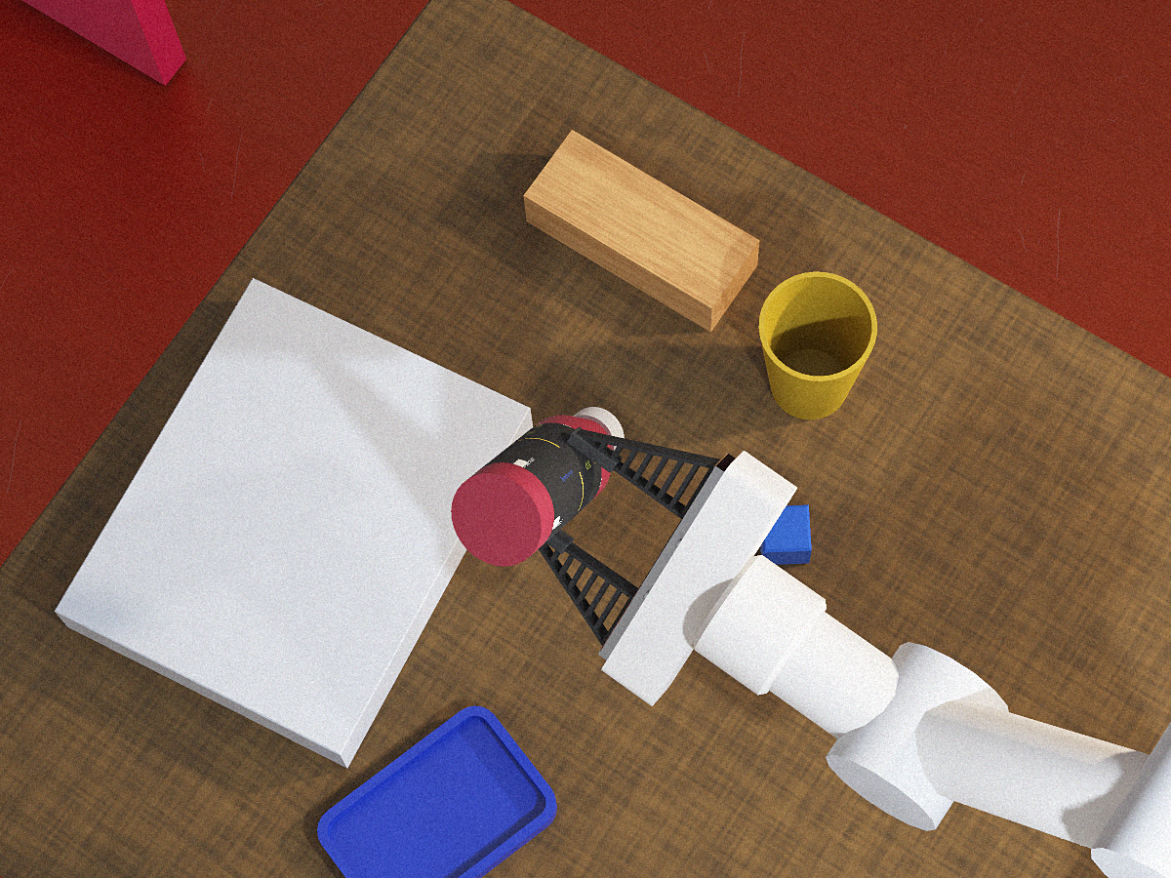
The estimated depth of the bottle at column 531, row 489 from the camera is 1.2 m.
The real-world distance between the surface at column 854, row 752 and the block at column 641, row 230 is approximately 0.4 m.
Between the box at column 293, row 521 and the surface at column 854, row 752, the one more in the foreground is the surface at column 854, row 752.
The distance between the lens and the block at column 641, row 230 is 1.5 m.
